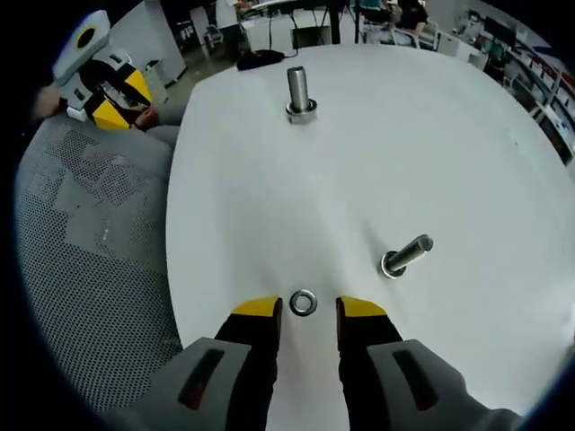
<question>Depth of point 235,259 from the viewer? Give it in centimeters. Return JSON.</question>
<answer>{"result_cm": 14.6}</answer>
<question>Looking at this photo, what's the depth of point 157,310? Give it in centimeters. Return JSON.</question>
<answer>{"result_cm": 13.3}</answer>
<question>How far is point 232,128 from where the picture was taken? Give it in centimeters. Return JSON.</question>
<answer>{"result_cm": 22.4}</answer>
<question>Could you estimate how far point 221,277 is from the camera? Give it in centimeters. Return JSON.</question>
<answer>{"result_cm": 14.1}</answer>
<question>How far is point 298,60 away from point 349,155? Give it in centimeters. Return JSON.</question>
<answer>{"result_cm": 32.5}</answer>
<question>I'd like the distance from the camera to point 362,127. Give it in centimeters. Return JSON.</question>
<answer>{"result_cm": 19.5}</answer>
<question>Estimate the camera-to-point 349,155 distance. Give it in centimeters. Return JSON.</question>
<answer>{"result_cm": 17.8}</answer>
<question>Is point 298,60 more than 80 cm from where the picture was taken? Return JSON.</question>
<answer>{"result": false}</answer>
